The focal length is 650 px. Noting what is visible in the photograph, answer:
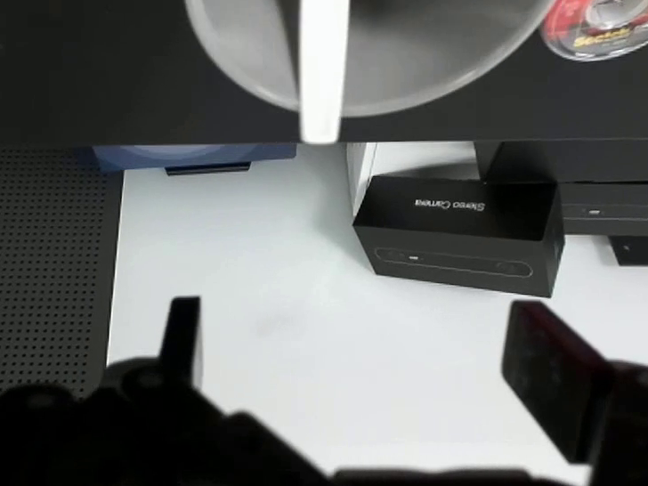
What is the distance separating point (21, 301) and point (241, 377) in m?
0.280

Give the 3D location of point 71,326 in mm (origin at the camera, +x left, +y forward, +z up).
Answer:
(298, 740, -99)

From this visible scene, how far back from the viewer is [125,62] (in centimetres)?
32.7

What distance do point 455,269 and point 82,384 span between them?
443 millimetres

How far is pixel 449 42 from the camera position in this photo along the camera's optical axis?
0.613ft

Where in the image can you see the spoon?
(324, 44)

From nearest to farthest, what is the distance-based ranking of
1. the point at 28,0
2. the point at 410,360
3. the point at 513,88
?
the point at 28,0
the point at 513,88
the point at 410,360

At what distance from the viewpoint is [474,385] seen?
0.789 m

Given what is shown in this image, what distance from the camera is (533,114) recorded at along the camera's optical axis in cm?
39.4

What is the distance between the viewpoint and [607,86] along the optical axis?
0.378 metres

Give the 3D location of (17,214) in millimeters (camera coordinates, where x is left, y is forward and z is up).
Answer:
(392, 795, 37)

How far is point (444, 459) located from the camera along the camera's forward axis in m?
0.746

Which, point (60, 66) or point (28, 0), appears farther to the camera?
point (60, 66)

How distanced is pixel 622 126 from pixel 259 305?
0.480 m

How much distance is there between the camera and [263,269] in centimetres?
81.5

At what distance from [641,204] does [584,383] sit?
2.209ft

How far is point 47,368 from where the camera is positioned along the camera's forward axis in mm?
714

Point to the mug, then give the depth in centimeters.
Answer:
[430, 61], 19.0 centimeters

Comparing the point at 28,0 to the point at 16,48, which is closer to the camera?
the point at 28,0
